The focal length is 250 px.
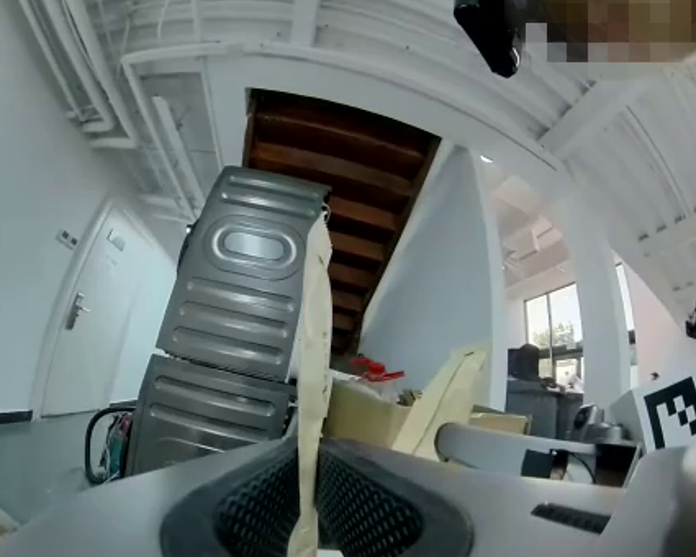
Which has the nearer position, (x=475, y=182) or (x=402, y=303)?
(x=475, y=182)

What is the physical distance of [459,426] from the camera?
0.149 metres

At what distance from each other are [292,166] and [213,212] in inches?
38.11

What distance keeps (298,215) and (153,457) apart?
1062 millimetres

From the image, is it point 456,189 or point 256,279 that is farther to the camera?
point 456,189

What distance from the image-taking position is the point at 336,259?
88.27 inches

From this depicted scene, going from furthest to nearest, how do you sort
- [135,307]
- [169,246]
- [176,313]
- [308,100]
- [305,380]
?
1. [169,246]
2. [135,307]
3. [308,100]
4. [176,313]
5. [305,380]

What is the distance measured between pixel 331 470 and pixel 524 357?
158.8cm

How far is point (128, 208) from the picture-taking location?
6.533ft

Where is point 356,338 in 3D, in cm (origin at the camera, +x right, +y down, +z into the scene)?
(10.0, 65.6, 268.4)

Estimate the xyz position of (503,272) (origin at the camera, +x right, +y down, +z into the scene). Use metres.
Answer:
(0.778, -0.046, 1.179)

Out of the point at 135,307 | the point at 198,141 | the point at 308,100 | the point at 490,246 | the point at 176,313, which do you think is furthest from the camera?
the point at 135,307

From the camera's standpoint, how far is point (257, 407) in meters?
0.692

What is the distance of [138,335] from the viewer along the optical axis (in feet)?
7.916

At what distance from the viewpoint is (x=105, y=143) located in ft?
4.301

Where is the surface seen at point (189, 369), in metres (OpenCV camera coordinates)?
(-0.521, 0.292, 0.670)

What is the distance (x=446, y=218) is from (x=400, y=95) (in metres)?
0.808

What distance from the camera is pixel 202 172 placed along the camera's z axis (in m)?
2.101

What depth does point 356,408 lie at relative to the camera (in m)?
0.707

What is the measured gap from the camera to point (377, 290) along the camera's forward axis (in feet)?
8.071

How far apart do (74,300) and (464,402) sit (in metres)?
2.659

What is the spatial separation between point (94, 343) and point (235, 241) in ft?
7.404

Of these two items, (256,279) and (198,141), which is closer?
(256,279)
